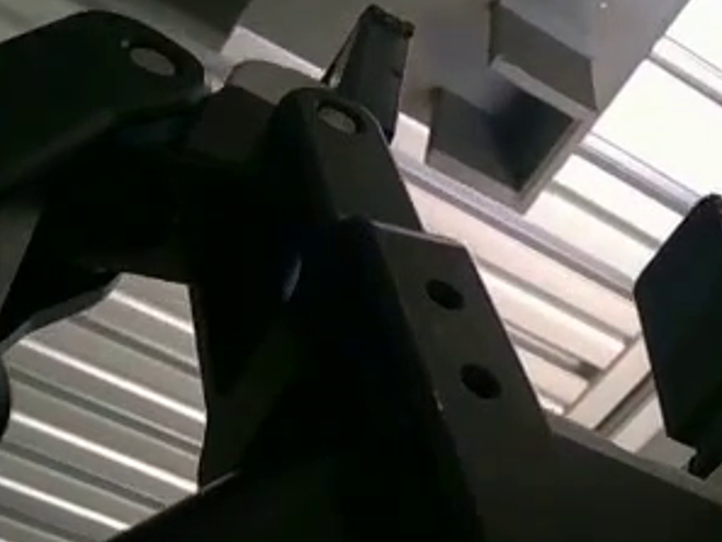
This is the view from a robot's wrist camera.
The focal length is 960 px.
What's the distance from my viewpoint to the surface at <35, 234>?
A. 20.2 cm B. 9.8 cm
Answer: B
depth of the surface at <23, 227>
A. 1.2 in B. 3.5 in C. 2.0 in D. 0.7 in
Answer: B
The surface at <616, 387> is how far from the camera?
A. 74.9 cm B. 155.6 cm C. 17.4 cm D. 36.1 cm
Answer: D
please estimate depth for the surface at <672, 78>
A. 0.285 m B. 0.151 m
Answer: A
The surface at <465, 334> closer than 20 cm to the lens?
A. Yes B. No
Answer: A
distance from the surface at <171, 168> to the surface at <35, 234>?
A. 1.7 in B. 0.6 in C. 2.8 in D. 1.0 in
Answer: B
